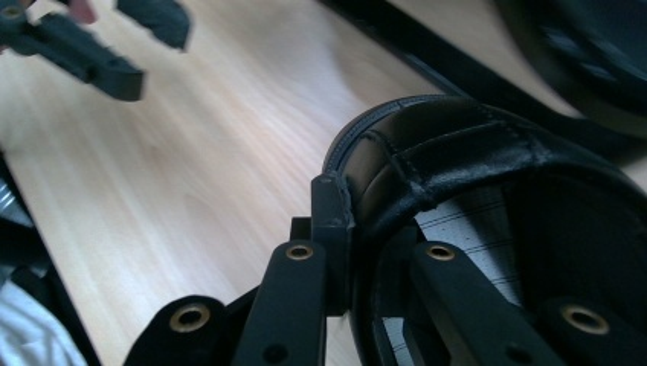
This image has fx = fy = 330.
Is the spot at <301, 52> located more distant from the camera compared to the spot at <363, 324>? Yes
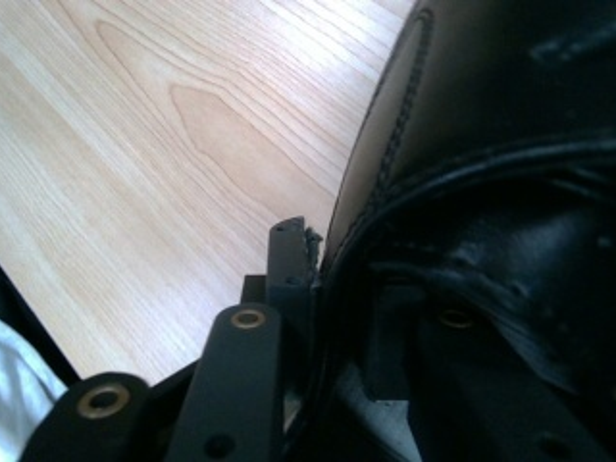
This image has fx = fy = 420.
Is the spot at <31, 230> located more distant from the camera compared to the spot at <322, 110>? Yes
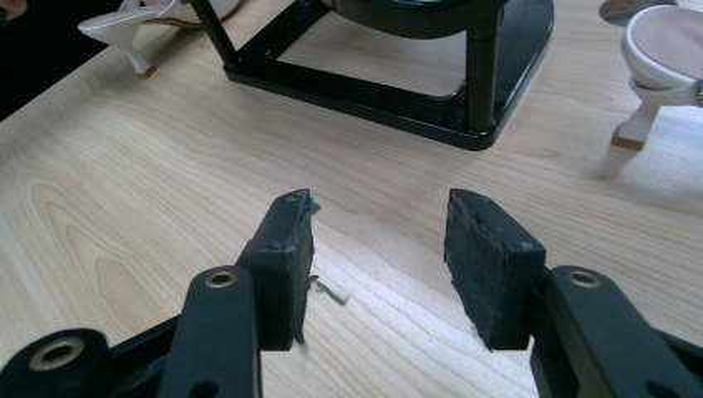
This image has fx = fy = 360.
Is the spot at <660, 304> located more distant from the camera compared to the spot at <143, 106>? No
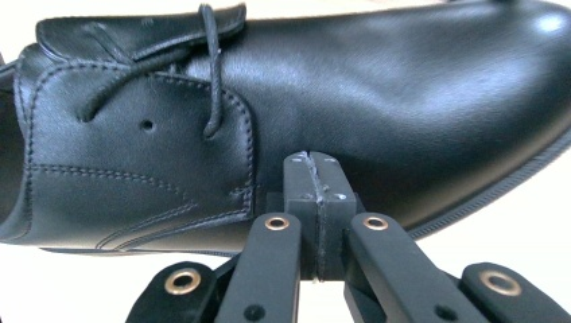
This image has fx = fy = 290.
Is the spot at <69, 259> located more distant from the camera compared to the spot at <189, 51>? Yes
